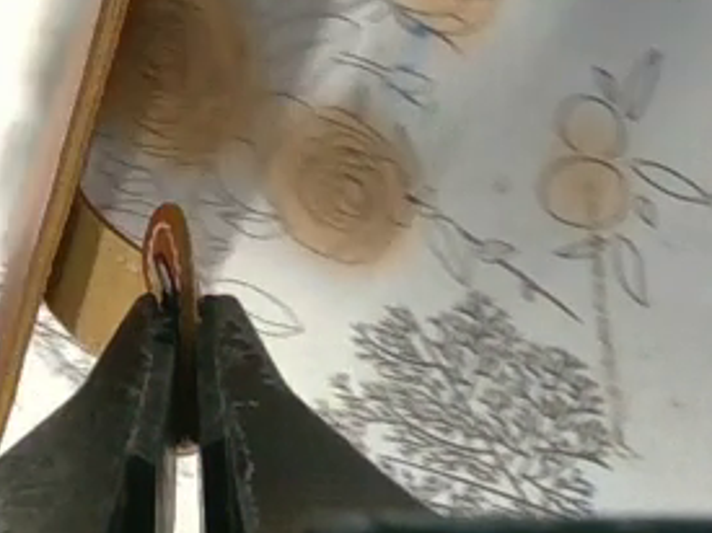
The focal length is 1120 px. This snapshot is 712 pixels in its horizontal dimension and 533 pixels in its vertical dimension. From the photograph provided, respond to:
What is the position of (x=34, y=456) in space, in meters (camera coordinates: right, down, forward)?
(-0.026, 0.015, 0.089)

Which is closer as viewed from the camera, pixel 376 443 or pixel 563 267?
pixel 563 267

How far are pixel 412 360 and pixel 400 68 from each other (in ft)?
0.164

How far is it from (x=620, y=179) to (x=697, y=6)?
0.027m

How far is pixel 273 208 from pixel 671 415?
0.074m

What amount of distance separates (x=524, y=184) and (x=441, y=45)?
2.6cm

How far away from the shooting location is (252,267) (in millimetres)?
208

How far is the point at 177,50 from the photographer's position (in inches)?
8.05

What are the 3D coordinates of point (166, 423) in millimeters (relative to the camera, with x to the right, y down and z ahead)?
(-17, 14, 101)

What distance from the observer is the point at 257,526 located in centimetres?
7.5

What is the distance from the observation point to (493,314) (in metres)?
0.188

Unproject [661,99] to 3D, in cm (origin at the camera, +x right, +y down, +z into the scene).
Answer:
(4.3, -2.4, 16.7)

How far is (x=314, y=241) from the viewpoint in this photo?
200mm

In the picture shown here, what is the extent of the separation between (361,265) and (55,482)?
11.7 centimetres

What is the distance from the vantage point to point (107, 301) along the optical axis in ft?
0.709

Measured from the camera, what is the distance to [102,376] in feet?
0.366

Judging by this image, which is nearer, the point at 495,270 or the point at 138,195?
the point at 495,270

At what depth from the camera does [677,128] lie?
167 millimetres

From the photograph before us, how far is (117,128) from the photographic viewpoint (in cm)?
21.6

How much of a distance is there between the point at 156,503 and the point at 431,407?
0.390 ft
